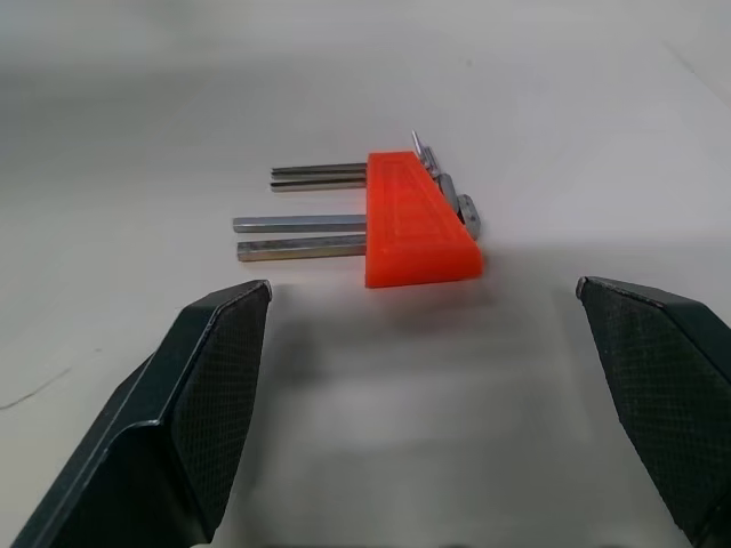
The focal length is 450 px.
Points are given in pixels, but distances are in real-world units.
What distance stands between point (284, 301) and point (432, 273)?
36 millimetres

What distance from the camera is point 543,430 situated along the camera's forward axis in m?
0.092

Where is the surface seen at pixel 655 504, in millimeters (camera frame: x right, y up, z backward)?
(54, -43, -83)

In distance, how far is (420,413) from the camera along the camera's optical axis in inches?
3.69

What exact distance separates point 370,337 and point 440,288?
2.2 cm

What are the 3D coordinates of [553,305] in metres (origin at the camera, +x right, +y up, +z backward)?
(0.047, -0.008, -0.111)

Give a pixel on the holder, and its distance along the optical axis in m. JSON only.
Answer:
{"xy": [416, 223], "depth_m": 0.112}

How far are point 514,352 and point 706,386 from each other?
42 millimetres

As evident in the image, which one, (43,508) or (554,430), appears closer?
(43,508)

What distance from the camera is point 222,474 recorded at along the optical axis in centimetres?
7.1

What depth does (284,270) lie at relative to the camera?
0.373 ft

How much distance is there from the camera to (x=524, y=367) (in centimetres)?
10.0

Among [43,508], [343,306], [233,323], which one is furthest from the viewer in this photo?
[343,306]

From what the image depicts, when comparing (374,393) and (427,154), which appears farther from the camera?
(427,154)

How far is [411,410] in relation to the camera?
0.309 feet

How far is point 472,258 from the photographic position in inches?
4.27

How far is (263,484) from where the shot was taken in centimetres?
8.5

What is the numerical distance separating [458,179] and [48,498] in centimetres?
11.8
